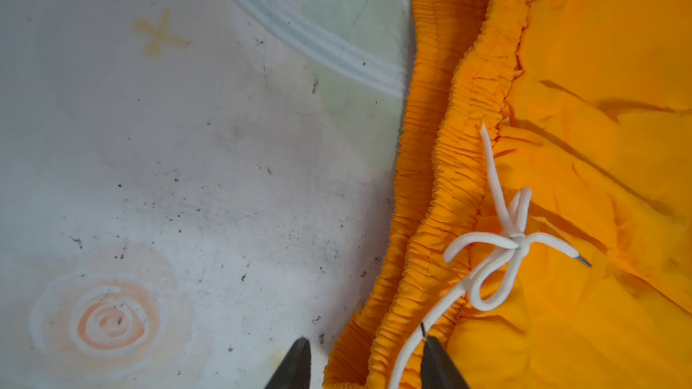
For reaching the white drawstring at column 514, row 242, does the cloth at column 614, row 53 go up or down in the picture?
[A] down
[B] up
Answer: [A] down
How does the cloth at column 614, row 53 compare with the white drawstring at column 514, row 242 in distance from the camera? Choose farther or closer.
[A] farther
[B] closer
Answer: [A] farther
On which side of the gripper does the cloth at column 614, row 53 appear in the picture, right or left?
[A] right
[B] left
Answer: [A] right
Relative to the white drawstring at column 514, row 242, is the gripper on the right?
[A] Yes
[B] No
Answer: [B] No
